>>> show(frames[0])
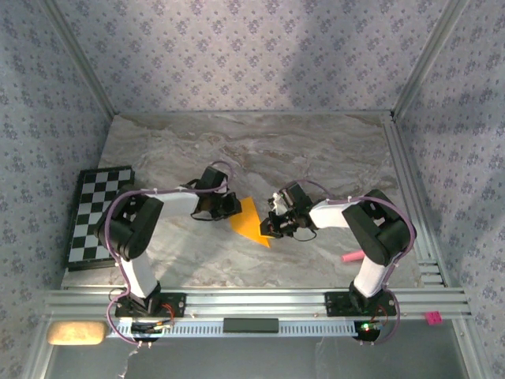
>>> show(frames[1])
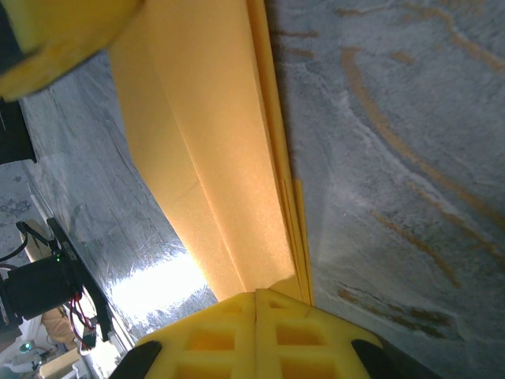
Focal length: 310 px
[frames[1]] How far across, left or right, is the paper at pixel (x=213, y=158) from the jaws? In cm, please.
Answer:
left: 1.3 cm
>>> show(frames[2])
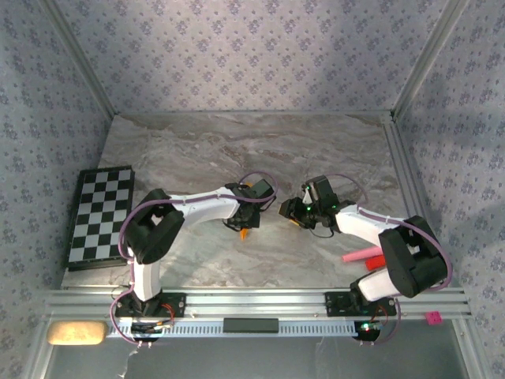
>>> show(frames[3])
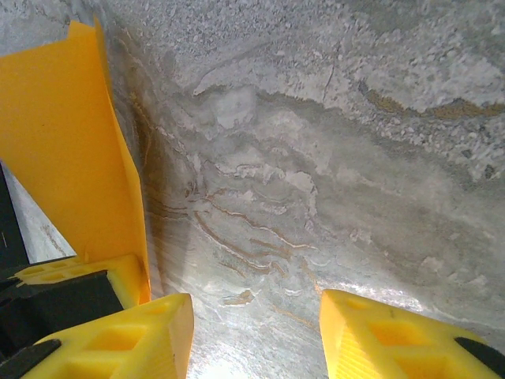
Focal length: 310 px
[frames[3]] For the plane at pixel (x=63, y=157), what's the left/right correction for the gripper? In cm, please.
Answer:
left: 10.7 cm
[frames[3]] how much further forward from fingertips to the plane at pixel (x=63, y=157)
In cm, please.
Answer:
around 9.4 cm
